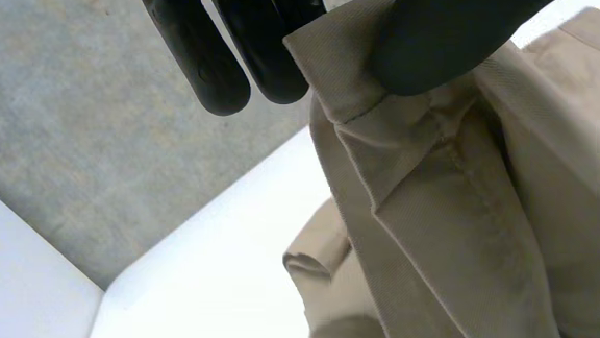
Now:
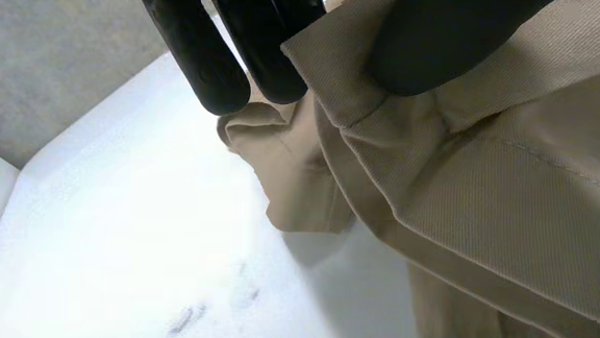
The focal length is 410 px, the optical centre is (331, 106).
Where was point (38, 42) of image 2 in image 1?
[134, 172]
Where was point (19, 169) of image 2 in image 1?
[103, 290]
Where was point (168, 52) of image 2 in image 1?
[243, 178]
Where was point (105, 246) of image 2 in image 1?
out of view
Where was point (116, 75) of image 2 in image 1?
[196, 200]
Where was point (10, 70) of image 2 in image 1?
[109, 197]
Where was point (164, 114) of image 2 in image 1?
[243, 246]
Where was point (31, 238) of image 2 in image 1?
out of view
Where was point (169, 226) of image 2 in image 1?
out of view
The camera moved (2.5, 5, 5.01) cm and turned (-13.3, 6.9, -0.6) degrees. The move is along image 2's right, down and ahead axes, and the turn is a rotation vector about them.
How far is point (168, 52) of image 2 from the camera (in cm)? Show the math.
Match in image 1: (243, 178)
Lens distortion: small
Corrected for the turn = (243, 178) rotated by (13.3, -6.9, 0.6) degrees = (191, 82)
Parallax in y = 82 - 52 = 30 px
Pixels from centre = 82 - 106 = -24 px
Depth = (focal length · move down - pixels from centre · move ahead) / parallax = (410 · 5 - (-24) · 5.01) / 30 = (2050 - (-120.24)) / 30 = 2170.24 / 30 = 72.3 cm
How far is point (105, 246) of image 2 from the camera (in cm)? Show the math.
Match in image 1: out of view, so can't triangulate
Depth ≈ 36.7 cm
